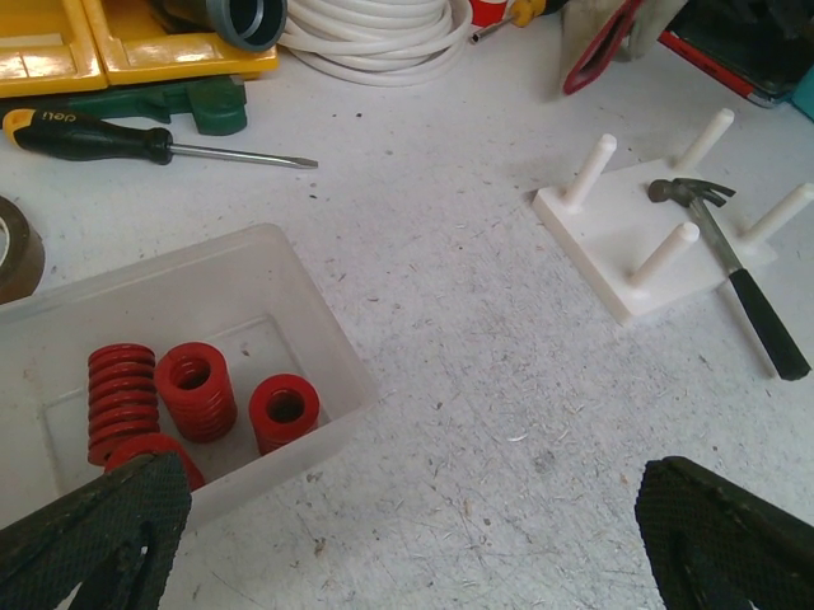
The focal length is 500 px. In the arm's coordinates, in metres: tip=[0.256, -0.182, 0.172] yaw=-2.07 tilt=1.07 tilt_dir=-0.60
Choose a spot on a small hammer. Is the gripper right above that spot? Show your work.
Small hammer: at (688, 191)
Going straight down, the gripper lands at: (359, 584)
Gap right in the picture ≈ 0.239 m
Gap up in the picture ≈ 0.275 m
Picture right, in the arm's axes = (cos(yaw), sin(yaw)) = (cos(-2.07), sin(-2.07)) = (-0.479, -0.878)
Picture up, in the arm's axes = (-sin(yaw), cos(yaw)) = (0.878, -0.479)
Move = gap right * picture right + gap up * picture up = 0.239 * (-0.479, -0.878) + 0.275 * (0.878, -0.479) = (0.127, -0.342) m
Goal = tip + move = (0.256, -0.182) + (0.127, -0.342) = (0.383, -0.524) m
Length of the move = sqrt(0.127^2 + (-0.342)^2) = 0.365 m
Lined up (within 0.02 m)? 0.365 >= 0.02, so no
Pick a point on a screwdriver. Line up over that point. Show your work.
Screwdriver: at (71, 136)
Going straight down, the gripper lands at: (359, 584)
Gap right in the picture ≈ -0.201 m
Gap up in the picture ≈ 0.242 m
Picture right, in the arm's axes = (cos(yaw), sin(yaw)) = (cos(-2.07), sin(-2.07)) = (-0.479, -0.878)
Picture up, in the arm's axes = (-sin(yaw), cos(yaw)) = (0.878, -0.479)
Move = gap right * picture right + gap up * picture up = -0.201 * (-0.479, -0.878) + 0.242 * (0.878, -0.479) = (0.309, 0.061) m
Goal = tip + move = (0.256, -0.182) + (0.309, 0.061) = (0.565, -0.121) m
Length of the move = sqrt(0.309^2 + 0.061^2) = 0.315 m
Lined up before moving (within 0.02 m)? 0.315 >= 0.02, so no
